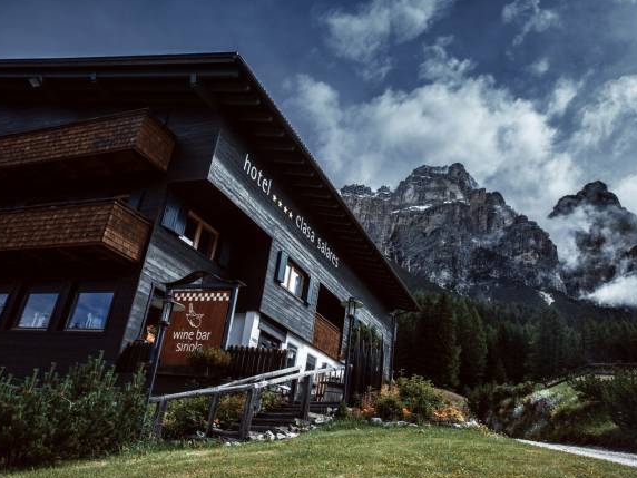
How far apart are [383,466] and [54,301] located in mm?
14312

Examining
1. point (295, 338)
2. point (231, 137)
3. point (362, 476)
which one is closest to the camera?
point (362, 476)

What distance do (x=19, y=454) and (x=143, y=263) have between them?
8532mm

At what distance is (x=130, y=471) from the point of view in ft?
26.5

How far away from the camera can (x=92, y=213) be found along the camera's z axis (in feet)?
53.4

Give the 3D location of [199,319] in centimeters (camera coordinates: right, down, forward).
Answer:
(-337, 228, 1498)

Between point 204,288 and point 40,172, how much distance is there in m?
10.1

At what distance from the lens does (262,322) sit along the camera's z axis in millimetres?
20793

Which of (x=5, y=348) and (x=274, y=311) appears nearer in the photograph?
(x=5, y=348)

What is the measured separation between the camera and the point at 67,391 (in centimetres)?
978

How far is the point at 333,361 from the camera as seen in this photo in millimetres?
27744

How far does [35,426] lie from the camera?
8.78 meters

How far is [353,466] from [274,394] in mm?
7526

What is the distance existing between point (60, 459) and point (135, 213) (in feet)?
29.8

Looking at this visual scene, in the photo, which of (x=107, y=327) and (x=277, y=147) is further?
(x=277, y=147)

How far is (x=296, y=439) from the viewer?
11.4 metres

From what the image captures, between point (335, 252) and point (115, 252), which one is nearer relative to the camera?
point (115, 252)

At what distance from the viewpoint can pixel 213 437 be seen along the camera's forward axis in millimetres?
11504

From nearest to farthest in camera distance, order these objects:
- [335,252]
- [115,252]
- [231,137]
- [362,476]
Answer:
1. [362,476]
2. [115,252]
3. [231,137]
4. [335,252]

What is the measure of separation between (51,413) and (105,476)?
208cm

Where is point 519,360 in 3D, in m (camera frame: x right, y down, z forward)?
(30.48, 18.41, 79.48)

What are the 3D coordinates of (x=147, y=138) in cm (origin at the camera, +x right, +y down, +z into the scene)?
(-573, -336, 1775)

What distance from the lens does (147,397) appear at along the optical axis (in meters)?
10.8
